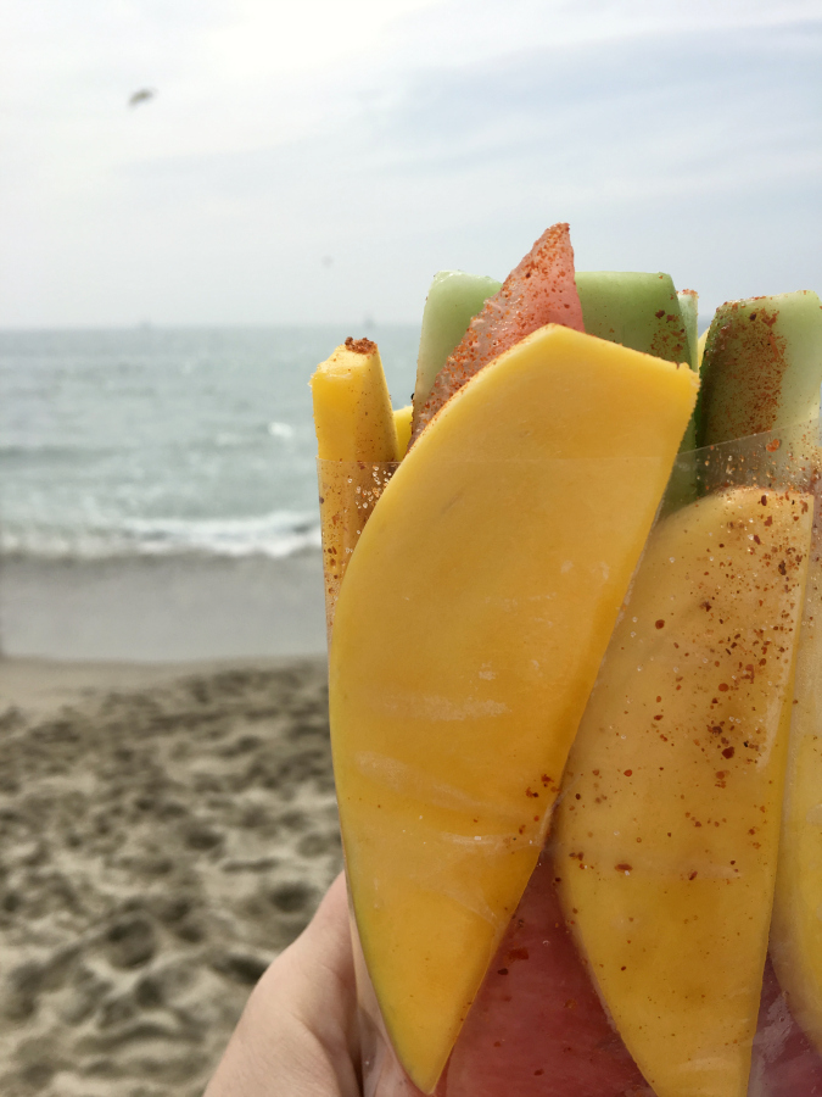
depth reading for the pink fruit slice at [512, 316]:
18.2 cm
